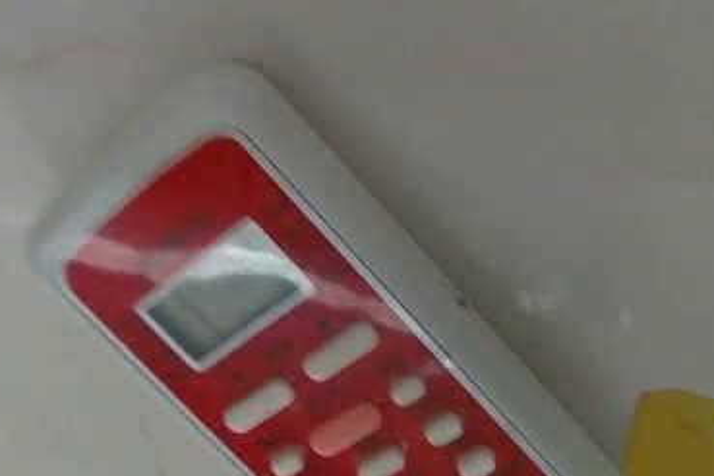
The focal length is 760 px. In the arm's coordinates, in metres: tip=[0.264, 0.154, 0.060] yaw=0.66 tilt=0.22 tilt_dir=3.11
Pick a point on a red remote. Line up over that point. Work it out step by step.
Red remote: pixel (320, 384)
Where the gripper would land: (316, 305)
Gap right in the picture ~ 0.001 m
Gap up in the picture ~ -0.015 m
Picture right, in the arm's axes = (cos(yaw), sin(yaw)) = (cos(0.66), sin(0.66)) = (0.790, 0.613)
Picture up, in the arm's axes = (-sin(yaw), cos(yaw)) = (-0.613, 0.790)
Move = gap right * picture right + gap up * picture up = 0.001 * (0.790, 0.613) + (-0.015) * (-0.613, 0.790) = (0.010, -0.011) m
Target = tip + move = (0.264, 0.154) + (0.010, -0.011) = (0.274, 0.143) m
Length of the move = sqrt(0.010**2 + (-0.011)**2) = 0.015 m
Lined up to begin with (within 0.02 m)? 0.015 < 0.02, so yes
